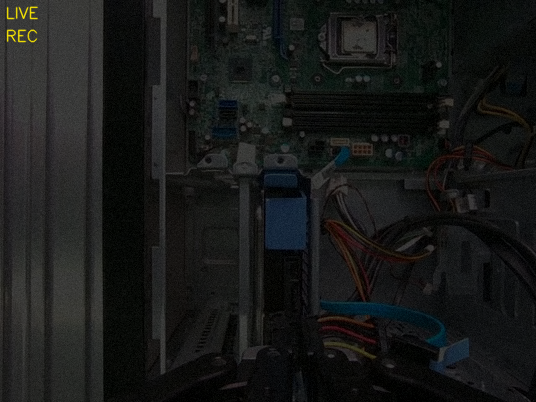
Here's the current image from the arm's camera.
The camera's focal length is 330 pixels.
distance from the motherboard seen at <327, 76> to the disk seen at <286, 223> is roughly 19.7 cm
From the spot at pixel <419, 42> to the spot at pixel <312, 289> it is 27.0 cm.
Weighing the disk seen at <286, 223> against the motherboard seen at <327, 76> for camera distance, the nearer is the disk.
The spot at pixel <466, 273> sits 27.4 cm from the camera.
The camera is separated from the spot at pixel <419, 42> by 31.3 cm.
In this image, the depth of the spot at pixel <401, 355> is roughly 12.7 cm.
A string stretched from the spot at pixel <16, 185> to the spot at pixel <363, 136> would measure 33.9 cm.
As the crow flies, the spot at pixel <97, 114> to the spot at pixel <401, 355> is 32.9 cm.
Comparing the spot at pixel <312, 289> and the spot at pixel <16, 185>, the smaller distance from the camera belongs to the spot at pixel <312, 289>.
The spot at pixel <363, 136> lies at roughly 31.0 cm from the camera.
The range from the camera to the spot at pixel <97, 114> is 32.3 cm.
